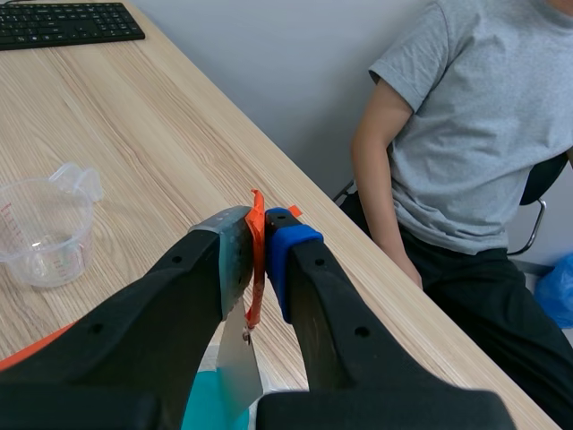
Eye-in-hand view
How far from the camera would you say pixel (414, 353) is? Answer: Estimated at 44.5 cm.
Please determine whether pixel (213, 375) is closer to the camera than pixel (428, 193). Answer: Yes.
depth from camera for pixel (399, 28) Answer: 81.1 cm.
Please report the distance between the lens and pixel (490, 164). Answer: Roughly 73.1 cm.
